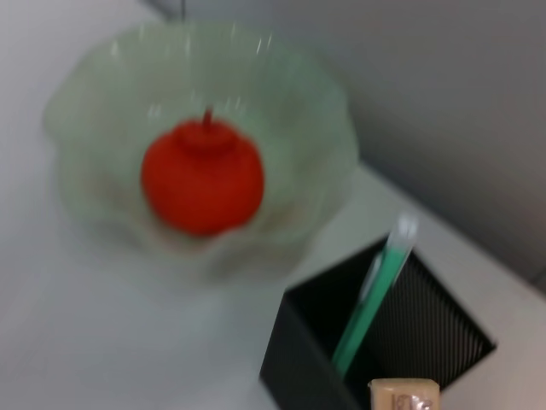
> From where this photo was taken, how far away is the spot at pixel [265, 373]?
1) 0.09 m
2) 0.17 m
3) 0.31 m
3
> Give the depth of the spot at pixel [280, 275] relative to the camera.
1) 0.72 m
2) 0.37 m
3) 1.41 m
2
> Is the spot at pixel [20, 359] less than 0.5 m out from the lens?
1) Yes
2) No
1
> Find the depth of the spot at pixel [14, 348].
1) 0.32 m
2) 1.18 m
3) 0.61 m
4) 0.16 m
1
